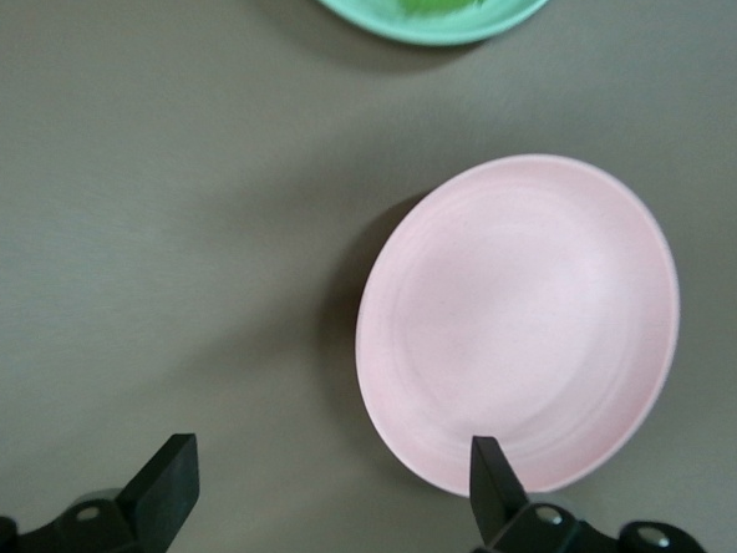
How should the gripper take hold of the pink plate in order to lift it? Grasp it gently by the rim
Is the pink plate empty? Yes, it is empty
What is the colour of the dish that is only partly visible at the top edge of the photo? Mint green
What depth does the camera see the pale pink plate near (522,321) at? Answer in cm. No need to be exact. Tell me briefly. That's 30 centimeters.
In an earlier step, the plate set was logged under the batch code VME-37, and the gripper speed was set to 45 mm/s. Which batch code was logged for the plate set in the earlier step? The plate set was logged under the batch code VME-37.
